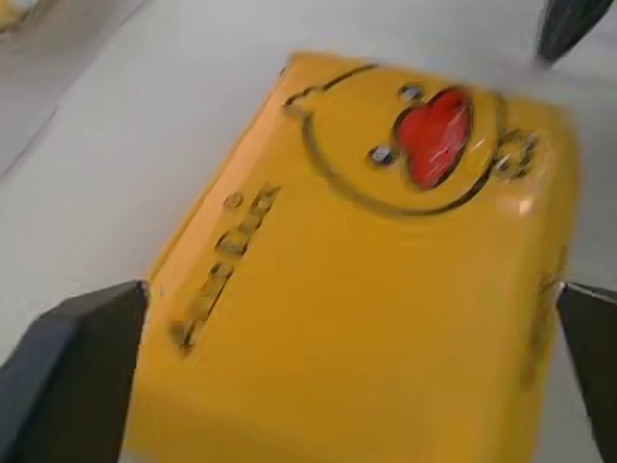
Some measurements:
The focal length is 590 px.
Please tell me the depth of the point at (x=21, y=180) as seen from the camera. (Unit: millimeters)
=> 299 millimeters
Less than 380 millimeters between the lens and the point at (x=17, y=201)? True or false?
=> True
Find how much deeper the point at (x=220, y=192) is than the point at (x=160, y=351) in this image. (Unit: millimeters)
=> 47 millimeters
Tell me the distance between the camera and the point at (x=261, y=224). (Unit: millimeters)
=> 226 millimeters
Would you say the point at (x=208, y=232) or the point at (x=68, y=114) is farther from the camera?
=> The point at (x=68, y=114)
